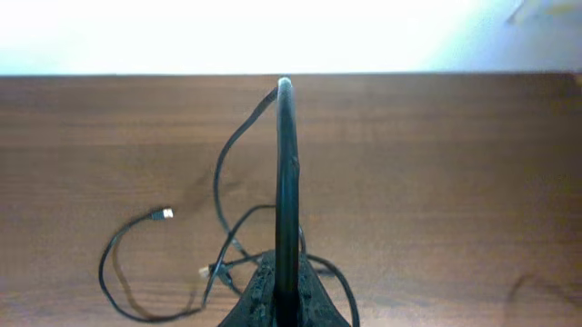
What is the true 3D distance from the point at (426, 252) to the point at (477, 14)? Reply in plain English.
About 38.3 cm.
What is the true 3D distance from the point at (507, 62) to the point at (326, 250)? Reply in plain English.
About 50.0 cm.
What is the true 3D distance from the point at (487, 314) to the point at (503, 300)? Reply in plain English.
About 3.5 cm.
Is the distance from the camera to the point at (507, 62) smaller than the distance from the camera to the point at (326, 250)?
No.
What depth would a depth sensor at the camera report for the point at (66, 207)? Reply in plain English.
49.2 cm from the camera.
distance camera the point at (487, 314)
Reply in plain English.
Approximately 44.7 cm.
